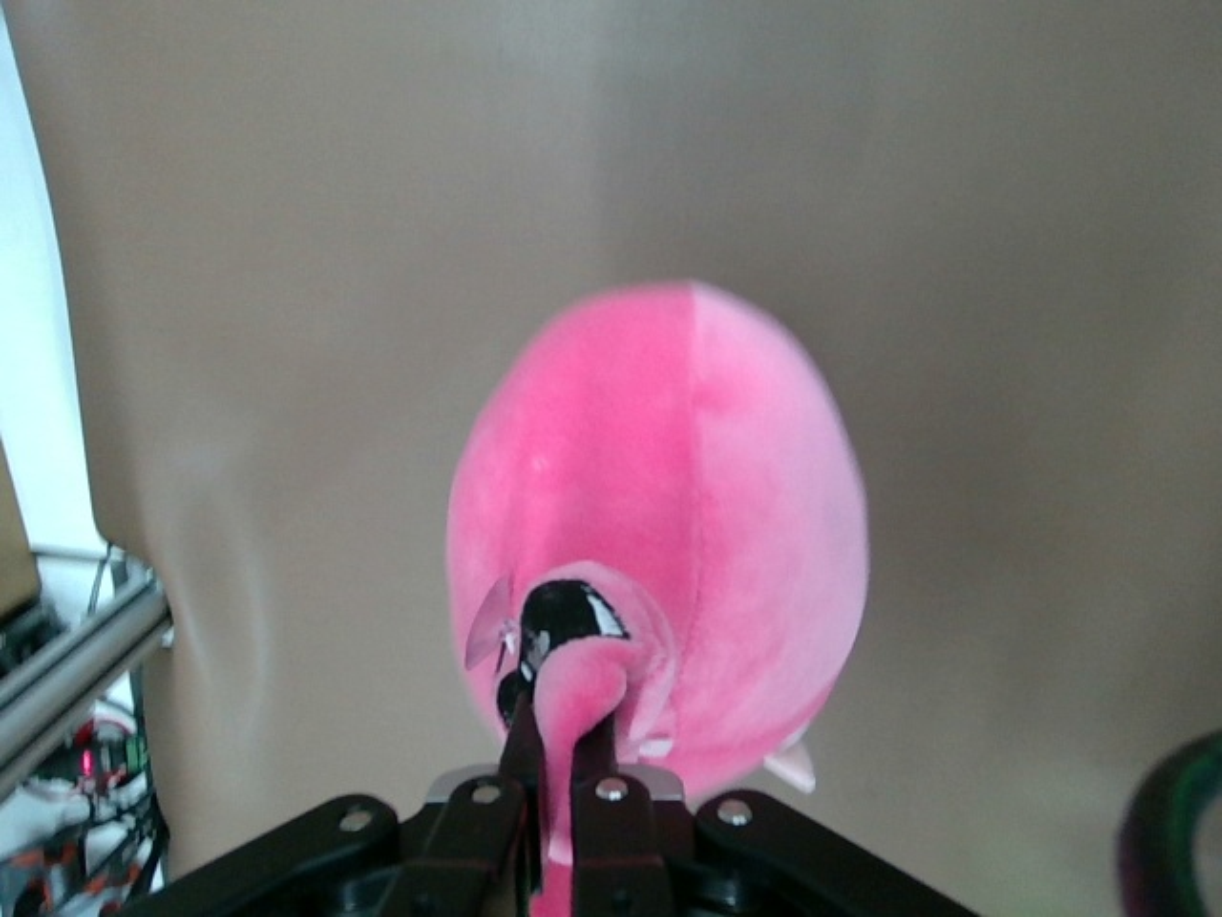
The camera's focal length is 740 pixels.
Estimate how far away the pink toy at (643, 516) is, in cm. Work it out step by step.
Physical span ≈ 12.8 cm
Opposite edges: (579, 305), (725, 780)
Span in the image = sqrt((725 - 579)^2 + (780 - 305)^2) = 497 px
Depth = focal length * physical span / span in the image = 740 * 12.8 / 497 = 19.1 cm
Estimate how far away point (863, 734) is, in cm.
65.3
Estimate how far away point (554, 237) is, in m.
0.512
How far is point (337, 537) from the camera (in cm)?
59.8
